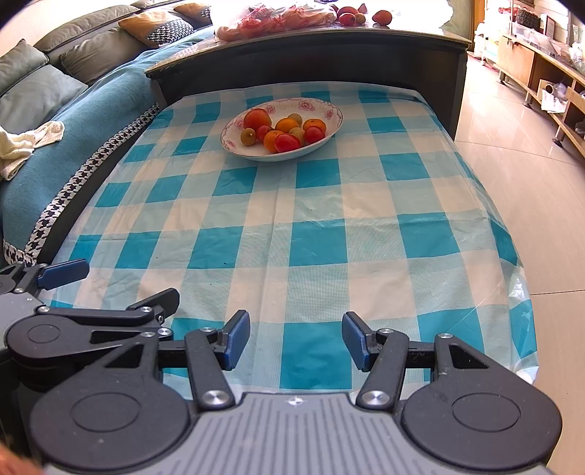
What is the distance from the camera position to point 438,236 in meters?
0.25

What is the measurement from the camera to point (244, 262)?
27.0 cm

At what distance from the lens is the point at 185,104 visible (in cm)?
48.7

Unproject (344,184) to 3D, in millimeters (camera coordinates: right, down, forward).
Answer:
(59, -84, 315)

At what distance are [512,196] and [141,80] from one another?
1055mm

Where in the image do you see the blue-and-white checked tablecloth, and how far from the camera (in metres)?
[314,219], 0.290 metres

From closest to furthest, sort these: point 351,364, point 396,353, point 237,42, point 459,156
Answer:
point 396,353, point 351,364, point 459,156, point 237,42

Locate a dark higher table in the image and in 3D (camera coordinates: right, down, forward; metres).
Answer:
(329, 47), at (0.062, -0.370, 0.383)

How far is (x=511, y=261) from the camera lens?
235 mm

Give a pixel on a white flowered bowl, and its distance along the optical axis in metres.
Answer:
(334,109), 0.373 metres

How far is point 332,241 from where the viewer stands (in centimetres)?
26.8

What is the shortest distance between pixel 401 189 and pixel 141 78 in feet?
2.02

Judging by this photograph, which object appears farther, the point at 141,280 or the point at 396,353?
the point at 141,280

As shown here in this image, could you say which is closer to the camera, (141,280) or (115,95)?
(141,280)

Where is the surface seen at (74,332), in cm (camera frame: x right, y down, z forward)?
(-10.6, 3.8, 9.5)

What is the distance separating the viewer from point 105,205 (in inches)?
14.26

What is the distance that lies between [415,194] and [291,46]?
35.2cm

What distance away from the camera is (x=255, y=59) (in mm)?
413

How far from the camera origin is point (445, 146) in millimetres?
325

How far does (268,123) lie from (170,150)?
190mm
